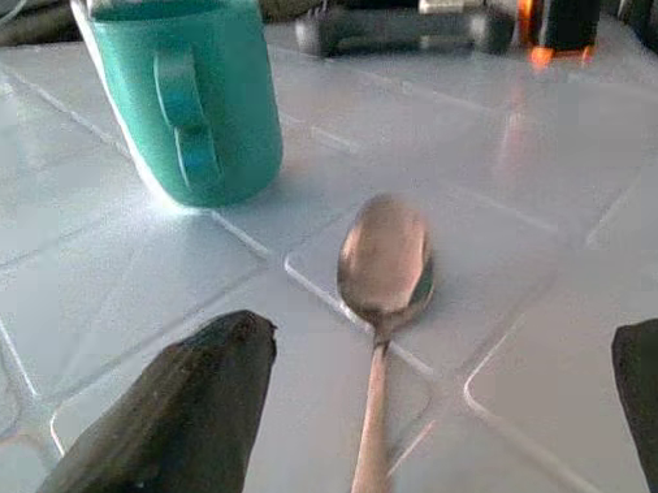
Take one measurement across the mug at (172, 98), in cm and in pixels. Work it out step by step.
Actual size: about 7.3 cm
Edges: (114, 108), (270, 82)
Size in pixels = sqrt((270 - 114)^2 + (108 - 82)^2) = 158 px
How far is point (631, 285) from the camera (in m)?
0.214
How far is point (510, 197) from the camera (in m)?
0.277
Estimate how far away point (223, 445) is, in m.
0.075
